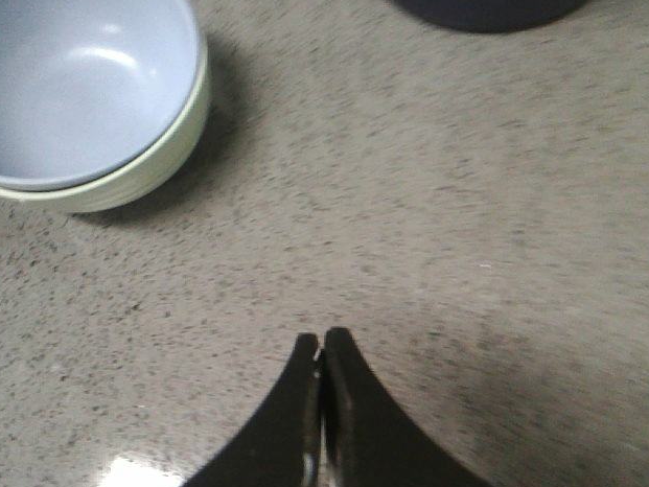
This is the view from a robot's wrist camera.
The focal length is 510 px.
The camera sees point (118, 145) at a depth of 0.273 meters.
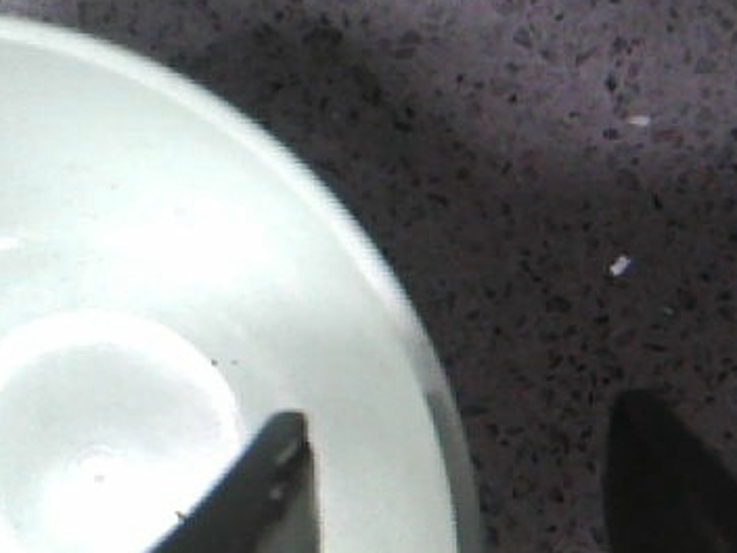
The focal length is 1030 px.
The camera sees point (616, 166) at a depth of 0.170 meters.
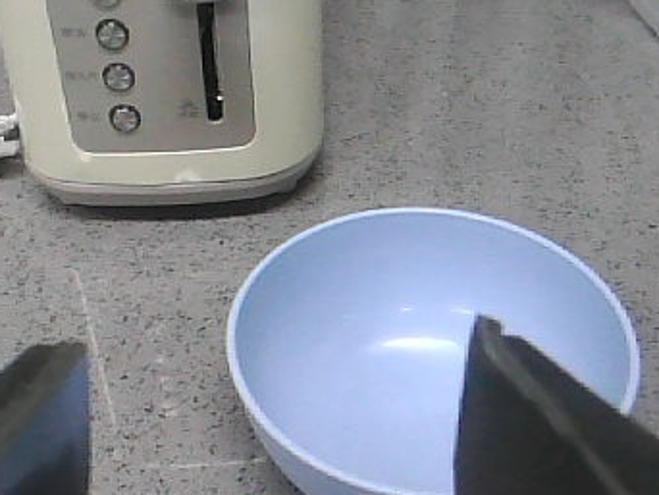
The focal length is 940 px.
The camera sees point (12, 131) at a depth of 0.494 meters.
